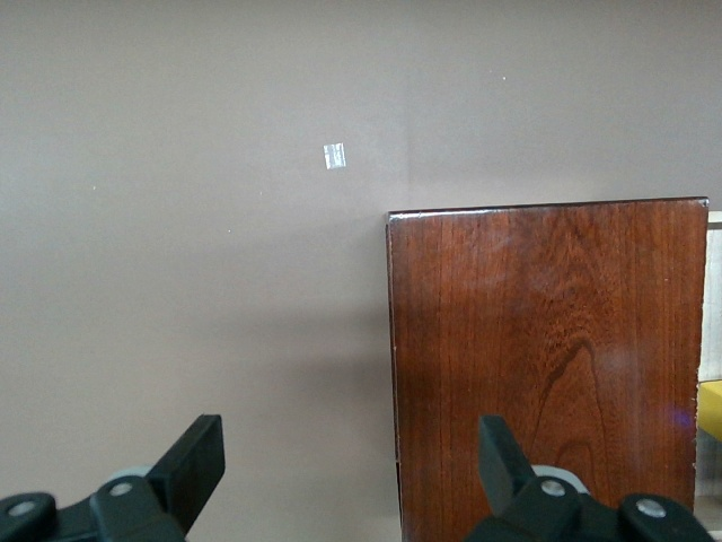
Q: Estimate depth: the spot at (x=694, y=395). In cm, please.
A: Looks like 36.7 centimeters.
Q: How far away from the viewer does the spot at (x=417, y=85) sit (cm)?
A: Approximately 53.7 centimeters.
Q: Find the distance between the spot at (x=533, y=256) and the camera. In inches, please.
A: About 13.9 inches.
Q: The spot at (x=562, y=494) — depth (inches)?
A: I'd estimate 4.0 inches.
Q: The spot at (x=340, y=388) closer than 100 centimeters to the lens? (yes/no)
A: yes
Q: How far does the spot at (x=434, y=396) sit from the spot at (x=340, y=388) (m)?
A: It comes to 0.242 meters.
